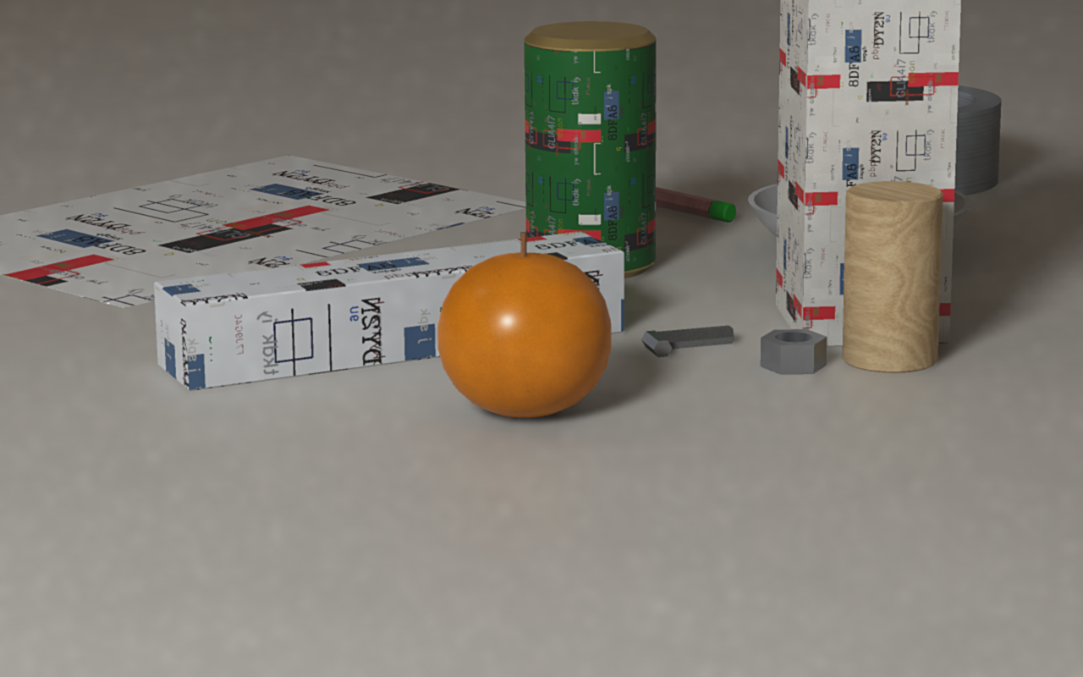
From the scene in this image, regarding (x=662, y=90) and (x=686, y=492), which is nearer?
(x=686, y=492)

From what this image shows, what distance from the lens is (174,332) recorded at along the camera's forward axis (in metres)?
1.186

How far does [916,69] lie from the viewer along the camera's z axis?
3.954ft

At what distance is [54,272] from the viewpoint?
1383 mm

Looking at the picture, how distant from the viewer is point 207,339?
1.175 meters

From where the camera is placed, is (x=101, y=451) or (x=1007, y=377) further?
(x=1007, y=377)

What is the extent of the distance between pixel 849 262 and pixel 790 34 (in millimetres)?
118

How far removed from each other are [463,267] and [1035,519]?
1.061 ft

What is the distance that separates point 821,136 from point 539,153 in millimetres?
187

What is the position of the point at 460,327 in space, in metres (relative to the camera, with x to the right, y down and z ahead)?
(-0.033, -0.005, 1.111)

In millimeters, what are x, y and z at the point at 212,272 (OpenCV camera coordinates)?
(-168, -33, 1379)

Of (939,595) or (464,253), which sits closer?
(939,595)

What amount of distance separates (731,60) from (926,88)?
0.775 meters

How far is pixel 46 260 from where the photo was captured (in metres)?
1.408

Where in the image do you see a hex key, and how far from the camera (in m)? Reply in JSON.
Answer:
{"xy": [686, 338], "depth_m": 1.235}

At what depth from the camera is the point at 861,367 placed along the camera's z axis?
3.938 ft

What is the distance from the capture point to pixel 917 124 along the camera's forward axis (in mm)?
1212

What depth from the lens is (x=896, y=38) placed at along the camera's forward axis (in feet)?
3.940
